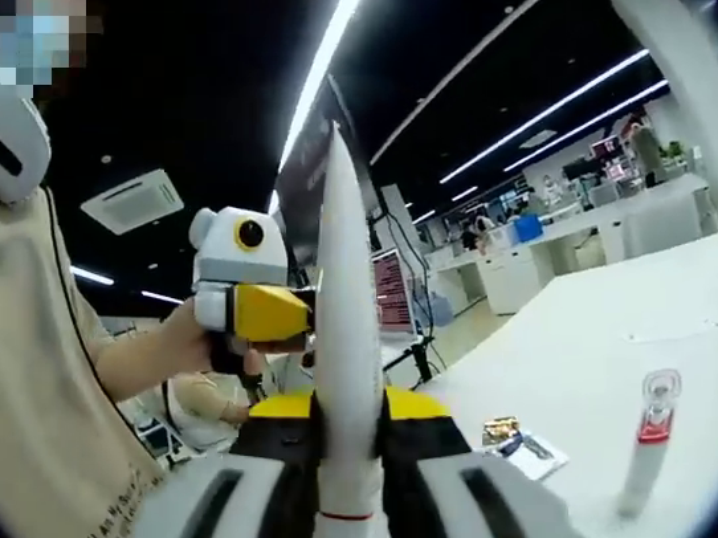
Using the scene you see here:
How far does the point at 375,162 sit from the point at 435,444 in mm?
4427

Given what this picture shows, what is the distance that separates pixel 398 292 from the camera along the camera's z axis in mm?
703

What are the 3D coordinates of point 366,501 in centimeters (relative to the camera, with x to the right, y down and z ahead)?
(0.4, 9.3, 8.3)

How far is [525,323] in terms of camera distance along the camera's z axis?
75.0cm

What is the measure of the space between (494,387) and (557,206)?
5034mm

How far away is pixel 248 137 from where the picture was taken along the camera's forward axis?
2.273m

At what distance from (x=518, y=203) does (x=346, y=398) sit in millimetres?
5822

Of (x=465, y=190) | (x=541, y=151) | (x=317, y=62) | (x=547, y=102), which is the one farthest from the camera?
(x=465, y=190)

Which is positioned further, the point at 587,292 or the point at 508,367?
the point at 587,292

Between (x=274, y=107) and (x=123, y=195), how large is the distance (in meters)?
1.629

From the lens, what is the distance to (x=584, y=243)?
3.343 meters

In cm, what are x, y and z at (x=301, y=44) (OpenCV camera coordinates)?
(-40.0, -159.8, 146.8)

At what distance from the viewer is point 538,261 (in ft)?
7.669

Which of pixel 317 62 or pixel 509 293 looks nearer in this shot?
pixel 317 62

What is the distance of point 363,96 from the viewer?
7.930 feet

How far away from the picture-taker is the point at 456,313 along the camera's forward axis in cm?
376.0

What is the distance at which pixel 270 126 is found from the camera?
2.272m

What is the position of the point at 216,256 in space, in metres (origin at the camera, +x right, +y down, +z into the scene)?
(-0.108, -0.009, 0.192)

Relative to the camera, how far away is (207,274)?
0.622 ft

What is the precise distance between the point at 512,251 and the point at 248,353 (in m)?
2.858

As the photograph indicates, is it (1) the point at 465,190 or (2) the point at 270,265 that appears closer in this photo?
(2) the point at 270,265

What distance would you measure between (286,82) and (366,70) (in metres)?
0.746

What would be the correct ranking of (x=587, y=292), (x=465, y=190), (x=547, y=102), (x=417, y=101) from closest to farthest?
1. (x=587, y=292)
2. (x=417, y=101)
3. (x=547, y=102)
4. (x=465, y=190)
